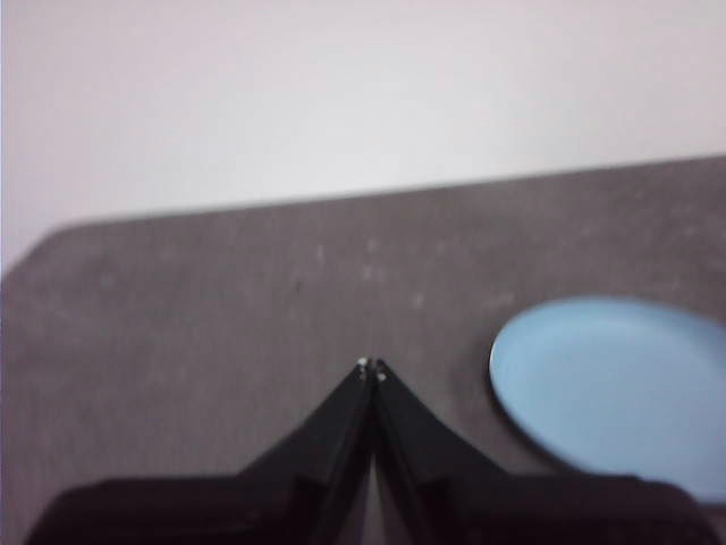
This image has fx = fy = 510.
(1) I want to know how far the point at [26, 277] is from the camera. (Unit: cm)
Solution: Roughly 60.0 centimetres from the viewpoint.
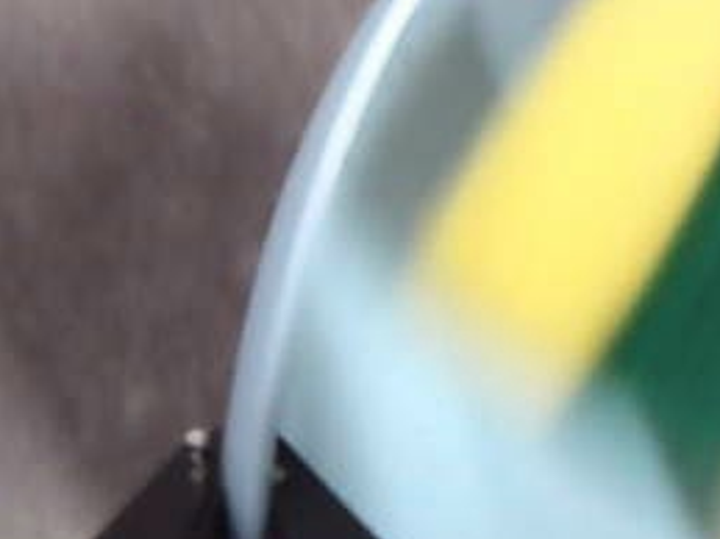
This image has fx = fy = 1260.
(2) I want to know how far the point at [229, 284] is from the camera. (Unit: cm)
Solution: Roughly 26.5 centimetres from the viewpoint.
